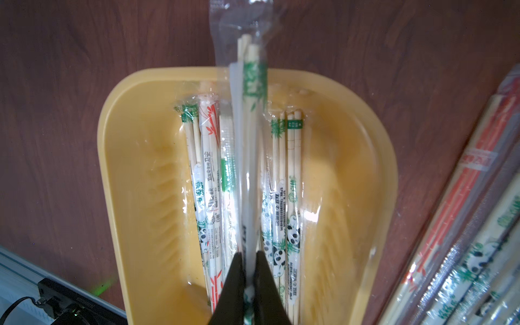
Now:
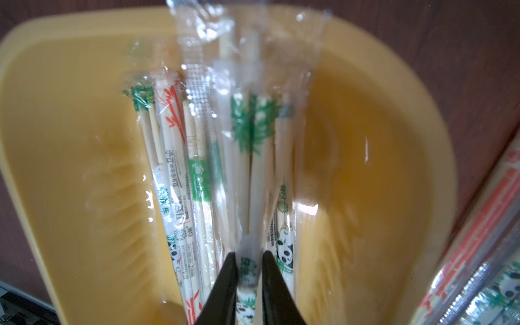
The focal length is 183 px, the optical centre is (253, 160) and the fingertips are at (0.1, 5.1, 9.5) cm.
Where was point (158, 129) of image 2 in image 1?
[199, 136]
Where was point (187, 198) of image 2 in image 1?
[217, 190]
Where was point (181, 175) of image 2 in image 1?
[214, 172]
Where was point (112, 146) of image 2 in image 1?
[159, 149]
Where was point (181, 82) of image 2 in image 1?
[219, 102]
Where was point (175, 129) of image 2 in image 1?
[212, 136]
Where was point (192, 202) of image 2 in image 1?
[221, 194]
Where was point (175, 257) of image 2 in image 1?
[204, 240]
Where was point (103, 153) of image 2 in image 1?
[150, 154]
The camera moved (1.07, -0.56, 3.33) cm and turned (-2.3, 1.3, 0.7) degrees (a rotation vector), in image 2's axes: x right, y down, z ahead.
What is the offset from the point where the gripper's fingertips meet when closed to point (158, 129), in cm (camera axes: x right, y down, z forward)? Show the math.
Same point in image 1: (199, 136)
Lens distortion: small
Corrected for the turn = (199, 136) rotated by (2.3, -1.3, -0.7) degrees = (194, 129)
Parallax in x = 194 − 158 = 36 px
Pixels from centre = 194 − 253 = -59 px
Depth = (focal length × move right − pixels from centre × move ahead) ÷ parallax = (183 × 1.07 − (-59) × 3.33) ÷ 36 = (195.81 − (-196.47)) ÷ 36 = 392.28 ÷ 36 = 10.9 cm
Right of the camera ≈ -5.6 cm
Down from the camera ≈ -1.7 cm
Offset = (right, down, depth) − fingertips = (-5.6, -1.7, 10.9) − (0.1, 5.1, 9.5) = (-5.7, -6.8, 1.4) cm
Between the fingers? no
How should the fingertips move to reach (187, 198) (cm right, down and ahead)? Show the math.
Same point in image 1: (217, 190)
Lens distortion: small
Corrected for the turn = (217, 190) rotated by (2.3, -1.3, -0.7) degrees = (213, 183)
Parallax in x = 213 − 187 = 26 px
Pixels from centre = 213 − 253 = -40 px
Depth = (focal length × move right − pixels from centre × move ahead) ÷ parallax = (183 × 1.07 − (-40) × 3.33) ÷ 26 = (195.81 − (-133.2)) ÷ 26 = 329.01 ÷ 26 = 12.7 cm
Right of the camera = (x − centre x) × depth ÷ focal length = (187 − 253) × 12.7 ÷ 183 = -4.6 cm
Down from the camera = (y − centre y) × depth ÷ focal length = (198 − 160) × 12.7 ÷ 183 = 2.6 cm
Offset = (right, down, depth) − fingertips = (-4.6, 2.6, 12.7) − (0.1, 5.1, 9.5) = (-4.7, -2.5, 3.2) cm
Between the fingers? no
